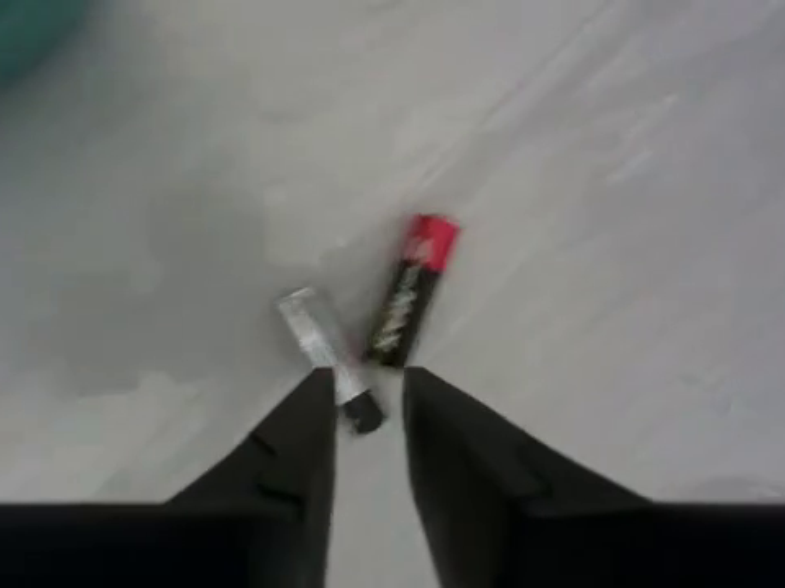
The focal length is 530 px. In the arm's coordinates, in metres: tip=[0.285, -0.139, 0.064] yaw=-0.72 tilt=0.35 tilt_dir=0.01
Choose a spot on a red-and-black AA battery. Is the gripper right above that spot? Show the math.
Red-and-black AA battery: pixel (434, 229)
Spot straight below the gripper: (293, 334)
Error right in the image ≈ 0.041 m
Error up in the image ≈ 0.033 m
Image right, in the arm's axes = (cos(yaw), sin(yaw)) = (cos(-0.72), sin(-0.72)) = (0.752, -0.659)
Image up, in the arm's axes = (-sin(yaw), cos(yaw)) = (0.659, 0.752)
Move = error right · image right + error up · image up = 0.041 · (0.752, -0.659) + 0.033 · (0.659, 0.752) = (0.053, -0.002) m
Goal = tip + move = (0.285, -0.139) + (0.053, -0.002) = (0.338, -0.141) m
Length of the move = √(0.053² + (-0.002)²) = 0.053 m
Lined up (within 0.02 m)? 0.053 ≥ 0.02, so no
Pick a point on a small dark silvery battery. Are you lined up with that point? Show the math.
Small dark silvery battery: pixel (306, 311)
Spot straight below the gripper: (293, 334)
Error right in the image ≈ 0.004 m
Error up in the image ≈ 0.008 m
Image right, in the arm's axes = (cos(yaw), sin(yaw)) = (cos(-0.72), sin(-0.72)) = (0.752, -0.659)
Image up, in the arm's axes = (-sin(yaw), cos(yaw)) = (0.659, 0.752)
Move = error right · image right + error up · image up = 0.004 · (0.752, -0.659) + 0.008 · (0.659, 0.752) = (0.008, 0.003) m
Goal = tip + move = (0.285, -0.139) + (0.008, 0.003) = (0.293, -0.136) m
Length of the move = √(0.008² + 0.003²) = 0.009 m
Lined up (within 0.02 m)? 0.009 < 0.02, so yes
